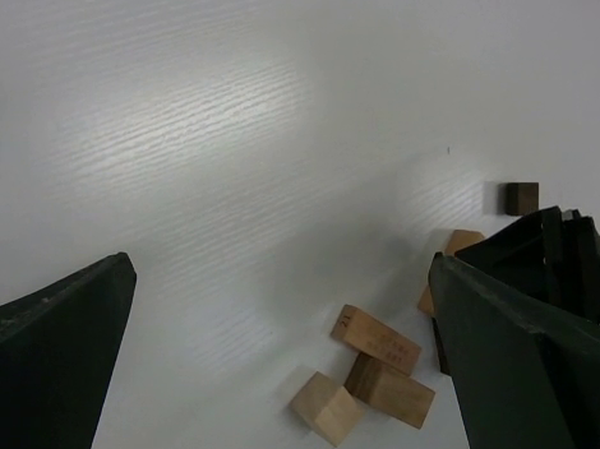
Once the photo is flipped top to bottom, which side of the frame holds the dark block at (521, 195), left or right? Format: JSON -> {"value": "right"}
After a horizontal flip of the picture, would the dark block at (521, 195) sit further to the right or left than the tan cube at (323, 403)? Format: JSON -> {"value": "left"}
